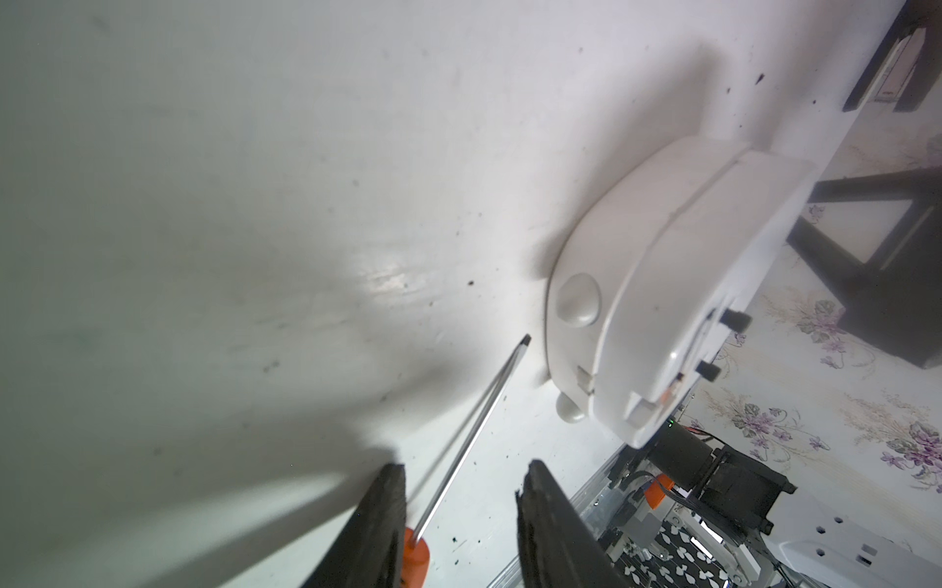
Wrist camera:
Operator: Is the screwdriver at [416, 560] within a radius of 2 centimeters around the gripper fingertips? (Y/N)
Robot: N.
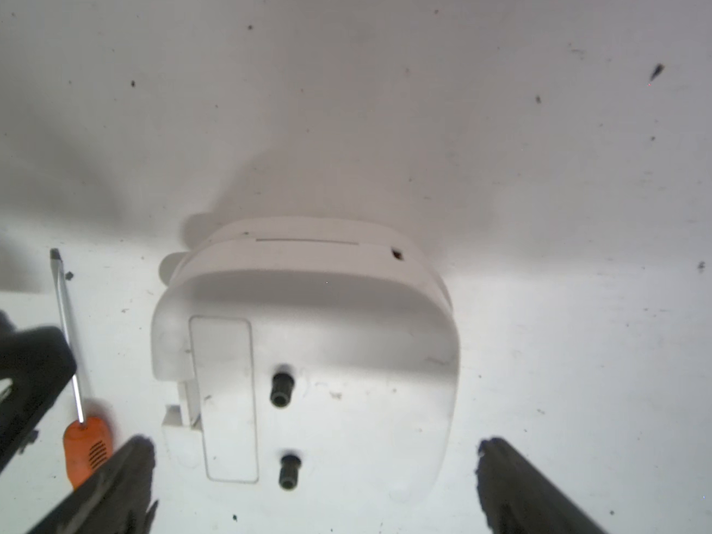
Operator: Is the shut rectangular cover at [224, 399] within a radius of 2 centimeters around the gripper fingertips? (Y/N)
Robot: N.
